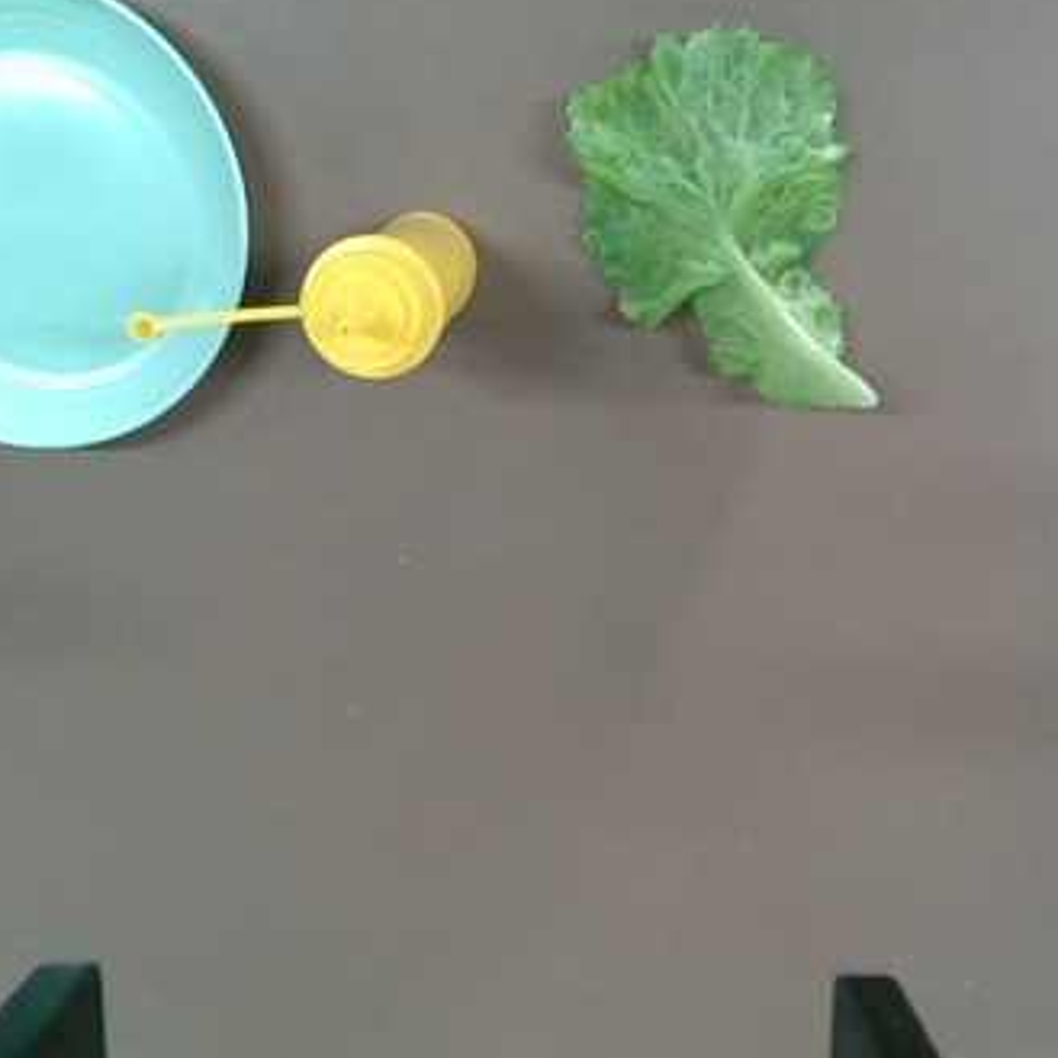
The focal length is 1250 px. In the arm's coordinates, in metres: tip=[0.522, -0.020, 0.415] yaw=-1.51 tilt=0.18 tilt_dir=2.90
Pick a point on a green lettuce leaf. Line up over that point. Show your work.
Green lettuce leaf: at (705, 149)
Going straight down, the gripper lands at: (577, 422)
Gap right in the image ≈ 0.053 m
Gap up in the image ≈ 0.117 m
Image right, in the arm's axes = (cos(yaw), sin(yaw)) = (cos(-1.51), sin(-1.51)) = (0.061, -0.998)
Image up, in the arm's axes = (-sin(yaw), cos(yaw)) = (0.998, 0.061)
Move = gap right × image right + gap up × image up = 0.053 × (0.061, -0.998) + 0.117 × (0.998, 0.061) = (0.120, -0.046) m
New position = tip + move = (0.522, -0.020) + (0.120, -0.046) = (0.642, -0.066) m
Length of the move = √(0.120² + (-0.046)²) = 0.129 m
Lined up before the move (within 0.02 m)? 0.129 ≥ 0.02, so no
